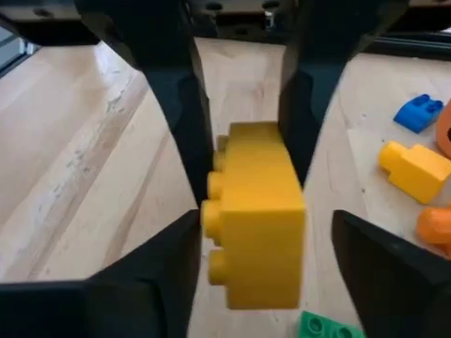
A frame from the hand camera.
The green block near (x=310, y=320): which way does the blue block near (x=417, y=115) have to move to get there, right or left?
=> Left.
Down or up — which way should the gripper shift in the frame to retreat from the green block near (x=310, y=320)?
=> Up.
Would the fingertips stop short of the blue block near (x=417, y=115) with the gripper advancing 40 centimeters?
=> No.
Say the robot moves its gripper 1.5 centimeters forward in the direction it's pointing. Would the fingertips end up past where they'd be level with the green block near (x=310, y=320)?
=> No.
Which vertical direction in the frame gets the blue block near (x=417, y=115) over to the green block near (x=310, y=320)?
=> Down.
